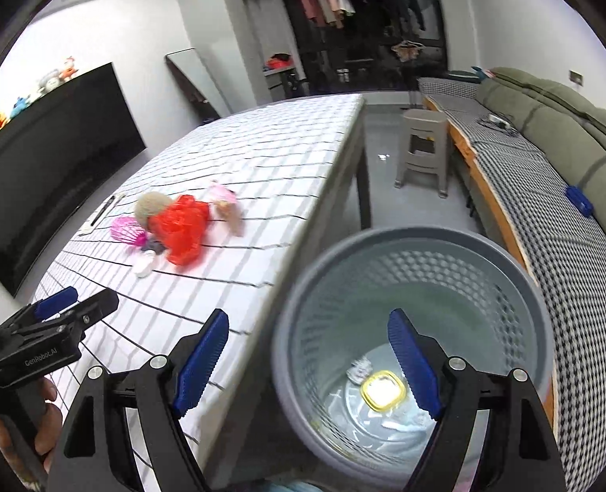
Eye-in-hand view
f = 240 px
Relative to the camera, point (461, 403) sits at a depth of 5 cm.
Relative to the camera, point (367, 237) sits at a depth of 26 cm.
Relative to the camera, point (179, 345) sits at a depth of 8 cm.
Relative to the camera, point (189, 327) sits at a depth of 19 cm.
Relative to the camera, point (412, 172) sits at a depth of 164 cm.
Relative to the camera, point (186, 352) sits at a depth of 8 cm.
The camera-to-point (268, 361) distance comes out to 19 cm.
